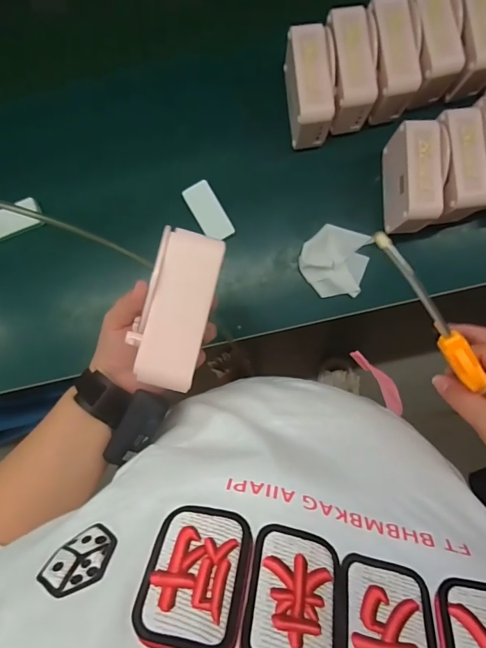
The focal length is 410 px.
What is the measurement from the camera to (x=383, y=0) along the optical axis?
0.522 metres

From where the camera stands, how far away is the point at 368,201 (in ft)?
2.005

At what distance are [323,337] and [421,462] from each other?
98.1 centimetres

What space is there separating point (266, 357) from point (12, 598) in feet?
3.862

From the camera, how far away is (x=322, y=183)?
2.055 ft

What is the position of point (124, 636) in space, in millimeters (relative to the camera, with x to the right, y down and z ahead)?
(-44, 116, 153)

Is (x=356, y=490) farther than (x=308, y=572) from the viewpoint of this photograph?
Yes

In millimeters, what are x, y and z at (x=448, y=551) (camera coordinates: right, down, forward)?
(99, 110, 200)

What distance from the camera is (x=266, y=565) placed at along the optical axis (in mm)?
179

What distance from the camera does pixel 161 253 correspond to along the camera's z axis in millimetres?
323

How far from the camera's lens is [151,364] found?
31.9 centimetres

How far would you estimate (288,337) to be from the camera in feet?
4.318

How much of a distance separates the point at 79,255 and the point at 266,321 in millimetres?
462

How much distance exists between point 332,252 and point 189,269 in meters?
0.332

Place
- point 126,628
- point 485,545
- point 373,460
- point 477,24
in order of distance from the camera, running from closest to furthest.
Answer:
point 126,628, point 485,545, point 373,460, point 477,24

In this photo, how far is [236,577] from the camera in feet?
0.571

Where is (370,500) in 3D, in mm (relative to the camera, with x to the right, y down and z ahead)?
(70, 96, 226)

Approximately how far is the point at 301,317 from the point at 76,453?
1.204ft

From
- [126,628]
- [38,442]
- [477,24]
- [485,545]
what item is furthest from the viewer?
[477,24]

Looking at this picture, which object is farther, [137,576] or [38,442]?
[38,442]

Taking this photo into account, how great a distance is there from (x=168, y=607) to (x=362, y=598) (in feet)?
0.276

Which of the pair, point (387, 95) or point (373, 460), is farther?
point (387, 95)

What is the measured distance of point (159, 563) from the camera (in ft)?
0.571
